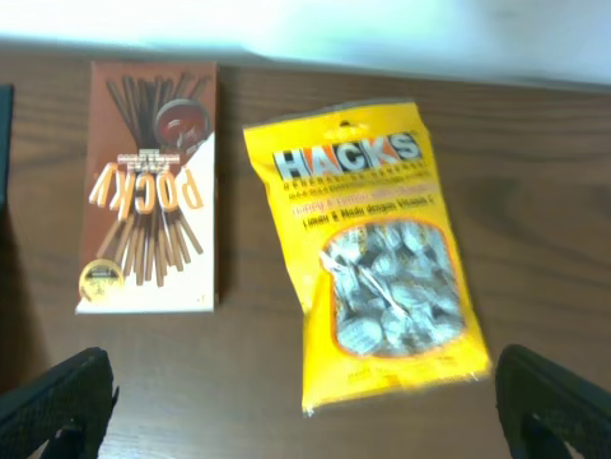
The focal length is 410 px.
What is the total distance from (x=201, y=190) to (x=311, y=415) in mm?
146

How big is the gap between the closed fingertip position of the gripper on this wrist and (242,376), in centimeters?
16.4

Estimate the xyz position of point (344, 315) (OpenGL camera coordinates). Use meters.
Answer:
(0.021, -0.046, -0.221)

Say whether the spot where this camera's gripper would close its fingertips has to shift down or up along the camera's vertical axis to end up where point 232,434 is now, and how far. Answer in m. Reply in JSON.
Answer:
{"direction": "down", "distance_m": 0.085}

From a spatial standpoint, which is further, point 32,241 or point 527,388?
point 32,241

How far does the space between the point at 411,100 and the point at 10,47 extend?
27.1 cm

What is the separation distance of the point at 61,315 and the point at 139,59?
0.173 metres

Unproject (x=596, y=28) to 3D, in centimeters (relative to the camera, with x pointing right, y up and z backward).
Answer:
(17.1, 11.8, -24.2)

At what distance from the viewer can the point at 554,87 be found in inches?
11.01

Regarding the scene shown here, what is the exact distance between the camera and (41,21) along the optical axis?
275 millimetres

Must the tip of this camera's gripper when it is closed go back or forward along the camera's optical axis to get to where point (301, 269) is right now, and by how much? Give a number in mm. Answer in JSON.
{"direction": "forward", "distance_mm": 136}

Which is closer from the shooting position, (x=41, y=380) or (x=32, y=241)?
(x=41, y=380)

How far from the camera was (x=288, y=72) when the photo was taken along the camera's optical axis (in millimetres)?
275

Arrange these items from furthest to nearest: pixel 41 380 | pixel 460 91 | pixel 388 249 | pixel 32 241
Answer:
1. pixel 460 91
2. pixel 32 241
3. pixel 388 249
4. pixel 41 380

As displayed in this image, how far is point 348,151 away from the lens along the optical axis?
9.70 inches

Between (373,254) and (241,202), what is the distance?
90 millimetres

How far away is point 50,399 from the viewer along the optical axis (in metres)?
0.072

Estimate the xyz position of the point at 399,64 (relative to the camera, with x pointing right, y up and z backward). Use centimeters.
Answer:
(6.3, 11.2, -27.9)

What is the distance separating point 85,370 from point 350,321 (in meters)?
0.155

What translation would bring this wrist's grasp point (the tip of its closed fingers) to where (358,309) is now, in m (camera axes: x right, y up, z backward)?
(0.030, -0.008, -0.127)

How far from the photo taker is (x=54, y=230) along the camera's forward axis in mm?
254

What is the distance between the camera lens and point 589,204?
26.8 centimetres

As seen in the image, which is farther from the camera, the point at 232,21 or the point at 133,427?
the point at 232,21

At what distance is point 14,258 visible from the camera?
0.250 meters

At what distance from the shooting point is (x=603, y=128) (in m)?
0.276

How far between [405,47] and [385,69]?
0.018 metres

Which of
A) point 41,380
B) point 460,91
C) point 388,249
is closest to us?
point 41,380
